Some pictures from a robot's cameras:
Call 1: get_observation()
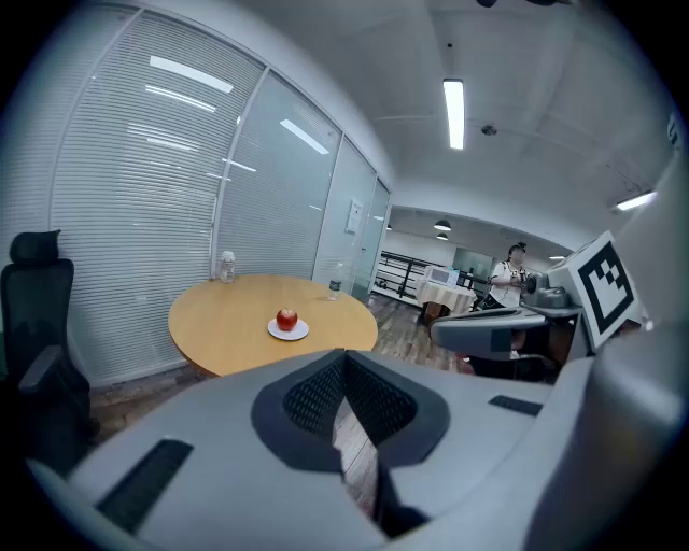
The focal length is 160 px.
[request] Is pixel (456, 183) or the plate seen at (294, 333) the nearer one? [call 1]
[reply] the plate seen at (294, 333)
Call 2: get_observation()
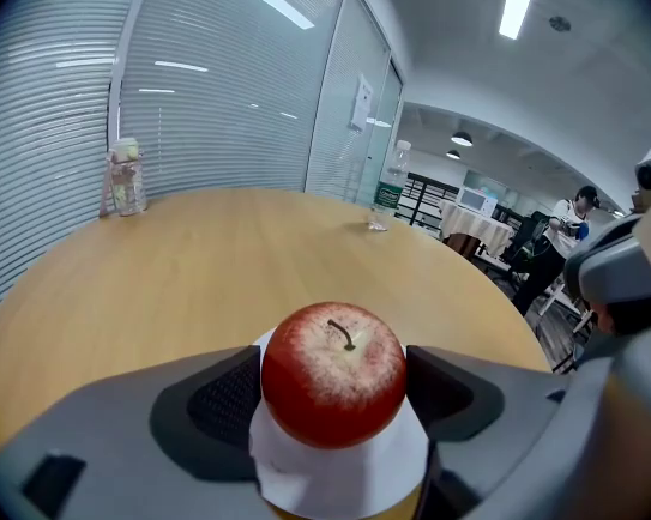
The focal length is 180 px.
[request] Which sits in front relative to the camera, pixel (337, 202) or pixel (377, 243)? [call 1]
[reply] pixel (337, 202)
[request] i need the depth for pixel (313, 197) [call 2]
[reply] 65 cm
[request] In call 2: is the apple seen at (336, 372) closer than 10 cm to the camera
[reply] yep
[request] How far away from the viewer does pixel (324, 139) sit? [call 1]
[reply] 136 cm
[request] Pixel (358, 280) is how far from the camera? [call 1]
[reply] 304 cm
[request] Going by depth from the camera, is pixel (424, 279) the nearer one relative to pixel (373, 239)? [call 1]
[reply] yep
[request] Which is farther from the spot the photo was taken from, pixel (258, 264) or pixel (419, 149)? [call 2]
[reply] pixel (419, 149)
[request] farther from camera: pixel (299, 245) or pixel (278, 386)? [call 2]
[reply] pixel (299, 245)
